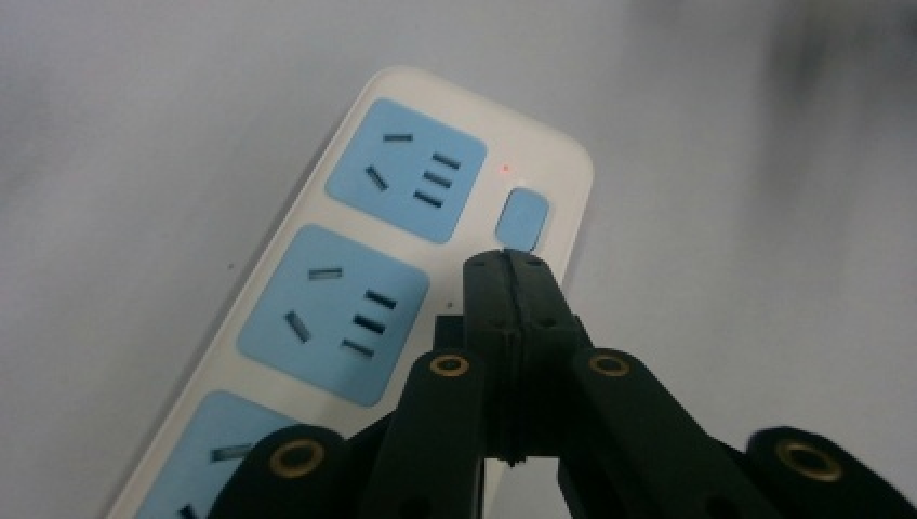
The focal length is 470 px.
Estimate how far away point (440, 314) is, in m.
0.11
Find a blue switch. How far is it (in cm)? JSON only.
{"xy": [524, 219], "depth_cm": 12.7}
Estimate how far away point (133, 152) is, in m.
0.14
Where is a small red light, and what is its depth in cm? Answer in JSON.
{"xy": [502, 169], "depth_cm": 13.0}
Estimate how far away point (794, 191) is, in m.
0.19
